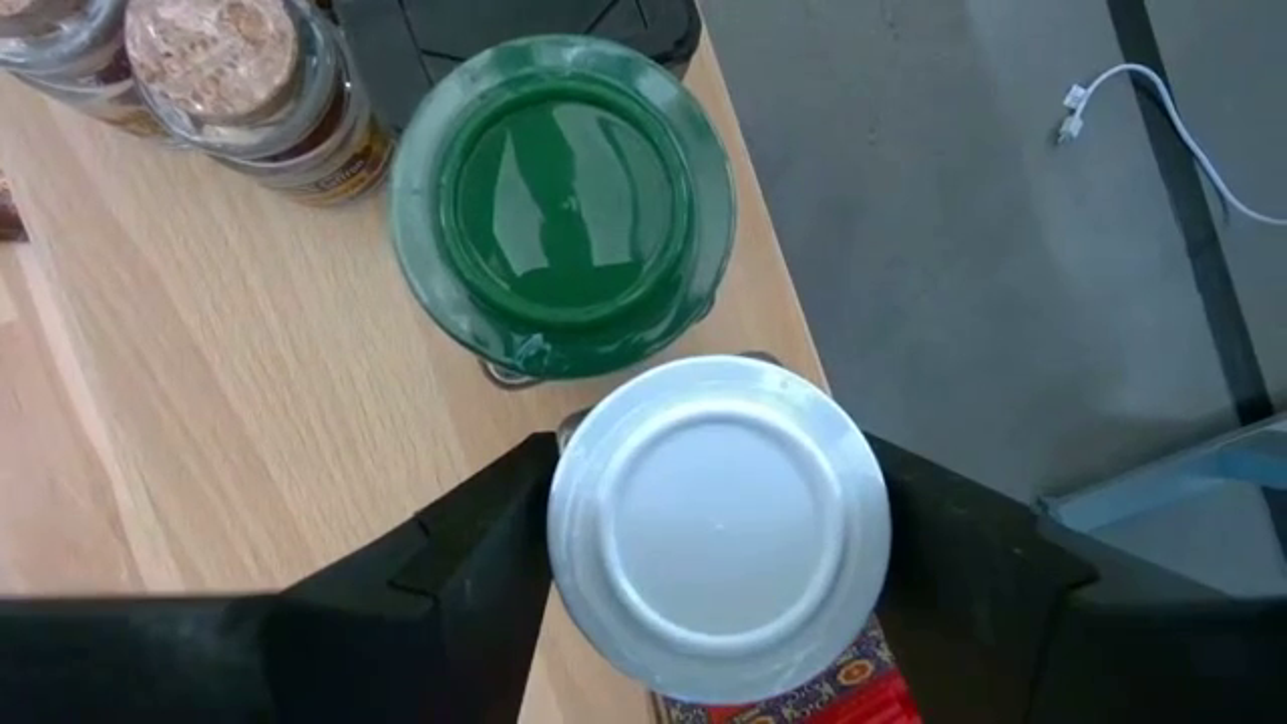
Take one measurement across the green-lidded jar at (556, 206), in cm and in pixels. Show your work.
Real span: about 4.3 cm
Edges: (393, 227), (730, 185)
Span in pixels = sqrt((730 - 393)^2 + (227 - 185)^2) = 340 px
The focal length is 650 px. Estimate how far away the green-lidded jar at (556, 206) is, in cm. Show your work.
Depth = focal length * real span / span in pixels = 650 * 4.3 / 340 = 8.2 cm
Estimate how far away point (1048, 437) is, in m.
1.203
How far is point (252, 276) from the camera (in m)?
0.180
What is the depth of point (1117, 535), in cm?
121.8
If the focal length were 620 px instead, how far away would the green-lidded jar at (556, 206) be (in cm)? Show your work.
Depth = focal length * real span / span in pixels = 620 * 4.3 / 340 = 7.8 cm
